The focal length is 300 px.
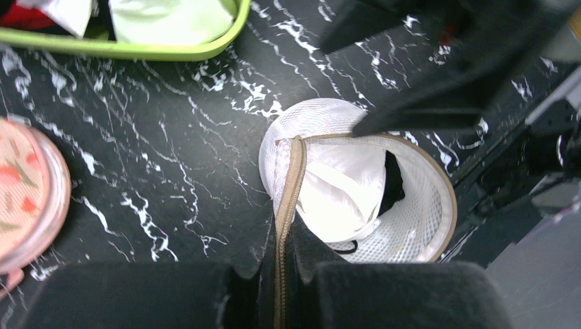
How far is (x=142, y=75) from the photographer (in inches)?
15.16

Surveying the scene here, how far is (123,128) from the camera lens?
0.379 meters

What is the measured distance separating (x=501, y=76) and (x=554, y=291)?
1.592 ft

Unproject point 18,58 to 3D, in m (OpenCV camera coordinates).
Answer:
(-0.335, -0.136, 0.367)

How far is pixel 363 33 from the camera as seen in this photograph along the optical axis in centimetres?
23.1

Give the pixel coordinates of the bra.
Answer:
[342,192]

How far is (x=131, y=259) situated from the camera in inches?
14.73

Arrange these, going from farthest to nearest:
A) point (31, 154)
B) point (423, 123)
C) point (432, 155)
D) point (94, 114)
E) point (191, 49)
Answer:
1. point (432, 155)
2. point (94, 114)
3. point (31, 154)
4. point (191, 49)
5. point (423, 123)

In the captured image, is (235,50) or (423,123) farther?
(235,50)

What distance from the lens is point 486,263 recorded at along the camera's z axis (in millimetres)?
433

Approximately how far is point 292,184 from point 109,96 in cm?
35.6

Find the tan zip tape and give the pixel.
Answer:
(288,184)

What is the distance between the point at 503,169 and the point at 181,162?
0.463 m

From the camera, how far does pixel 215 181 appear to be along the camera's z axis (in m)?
0.391

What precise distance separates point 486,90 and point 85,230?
0.434 meters

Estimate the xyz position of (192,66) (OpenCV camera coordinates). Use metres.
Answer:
(-0.123, -0.135, 0.394)

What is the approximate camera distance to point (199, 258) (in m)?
0.384

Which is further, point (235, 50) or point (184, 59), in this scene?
point (235, 50)

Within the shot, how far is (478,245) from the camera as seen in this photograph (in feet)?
1.418
